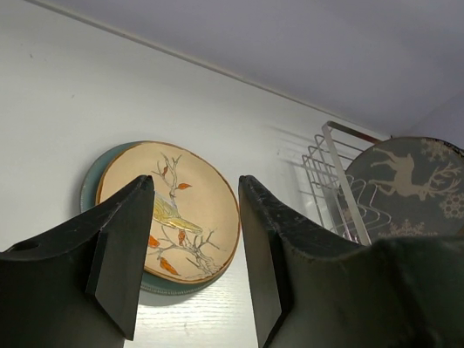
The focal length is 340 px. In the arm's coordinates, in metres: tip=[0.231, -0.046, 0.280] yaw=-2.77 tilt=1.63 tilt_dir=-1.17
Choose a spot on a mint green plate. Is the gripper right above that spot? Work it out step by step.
Mint green plate: at (154, 284)
Spot straight below the gripper: (75, 330)
Error right in the image ≈ 0.071 m
Error up in the image ≈ 0.052 m
Image right, in the arm's axes = (cos(yaw), sin(yaw)) = (cos(-2.77), sin(-2.77)) = (-0.932, -0.363)
Image up, in the arm's axes = (-sin(yaw), cos(yaw)) = (0.363, -0.932)
Move = error right × image right + error up × image up = 0.071 × (-0.932, -0.363) + 0.052 × (0.363, -0.932) = (-0.047, -0.074) m
Goal = tip + move = (0.231, -0.046) + (-0.047, -0.074) = (0.184, -0.120) m
Length of the move = √((-0.047)² + (-0.074)²) = 0.088 m
Lined up (within 0.02 m)? 0.088 ≥ 0.02, so no
